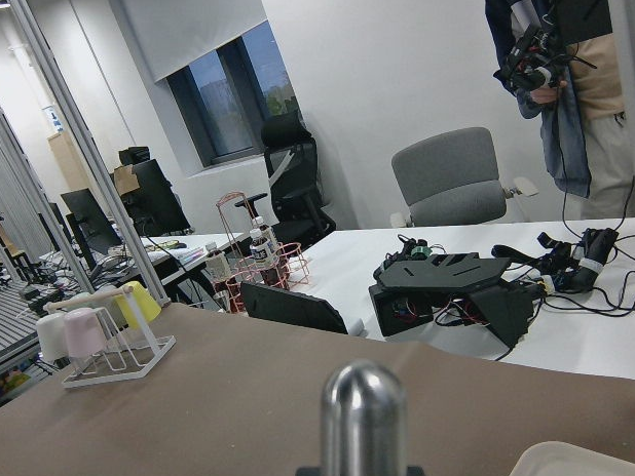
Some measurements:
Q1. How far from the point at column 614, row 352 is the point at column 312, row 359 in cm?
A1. 47.6

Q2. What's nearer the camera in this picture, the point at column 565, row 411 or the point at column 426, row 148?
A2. point at column 565, row 411

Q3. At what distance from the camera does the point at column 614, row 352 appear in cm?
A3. 73.5

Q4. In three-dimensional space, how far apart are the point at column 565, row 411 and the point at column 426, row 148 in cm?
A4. 172.7

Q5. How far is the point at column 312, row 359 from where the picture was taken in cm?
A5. 80.9

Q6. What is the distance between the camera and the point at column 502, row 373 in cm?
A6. 61.9

